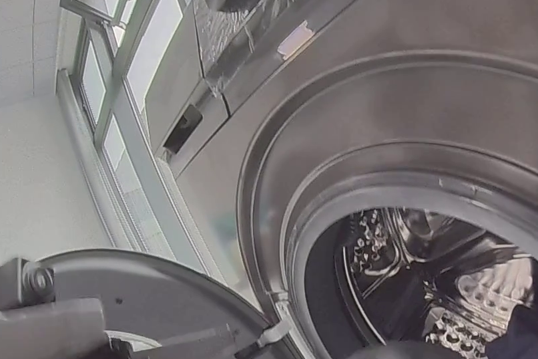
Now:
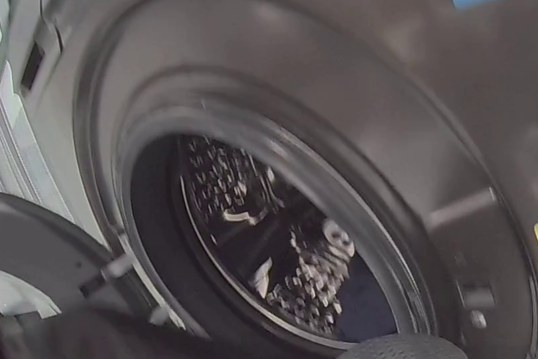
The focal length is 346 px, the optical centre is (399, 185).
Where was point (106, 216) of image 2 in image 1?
[261, 280]
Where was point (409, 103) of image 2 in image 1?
out of view
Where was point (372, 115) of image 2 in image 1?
out of view
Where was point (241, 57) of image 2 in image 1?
[488, 133]
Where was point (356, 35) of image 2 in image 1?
out of view
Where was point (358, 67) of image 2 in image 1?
out of view
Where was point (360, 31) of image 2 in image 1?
out of view
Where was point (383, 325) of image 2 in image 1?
out of view
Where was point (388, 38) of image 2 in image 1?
out of view
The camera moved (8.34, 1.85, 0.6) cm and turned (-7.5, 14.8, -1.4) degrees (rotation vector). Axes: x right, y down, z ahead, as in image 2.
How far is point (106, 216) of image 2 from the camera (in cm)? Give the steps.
In image 1: (261, 280)
Lens distortion: too large to triangulate
Depth by eye ≈ 31.5 cm
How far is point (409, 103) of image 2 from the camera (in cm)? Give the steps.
In image 1: out of view, so can't triangulate
Depth by eye ≈ 14.0 cm
